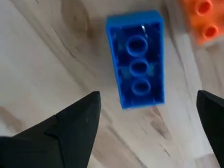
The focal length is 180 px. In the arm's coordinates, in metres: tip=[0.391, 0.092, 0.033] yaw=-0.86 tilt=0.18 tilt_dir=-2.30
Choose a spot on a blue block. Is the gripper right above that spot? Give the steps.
Blue block: pixel (135, 59)
Going straight down, the gripper lands at: (148, 81)
Gap right in the image ≈ -0.008 m
Gap up in the image ≈ 0.018 m
Image right, in the arm's axes = (cos(yaw), sin(yaw)) = (cos(-0.86), sin(-0.86)) = (0.652, -0.758)
Image up, in the arm's axes = (-sin(yaw), cos(yaw)) = (0.758, 0.652)
Move = gap right × image right + gap up × image up = -0.008 × (0.652, -0.758) + 0.018 × (0.758, 0.652) = (0.008, 0.018) m
Target = tip + move = (0.391, 0.092) + (0.008, 0.018) = (0.399, 0.110) m
Length of the move = √(0.008² + 0.018²) = 0.01970 m
Lined up (within 0.02 m)? 0.01970 < 0.02, so yes
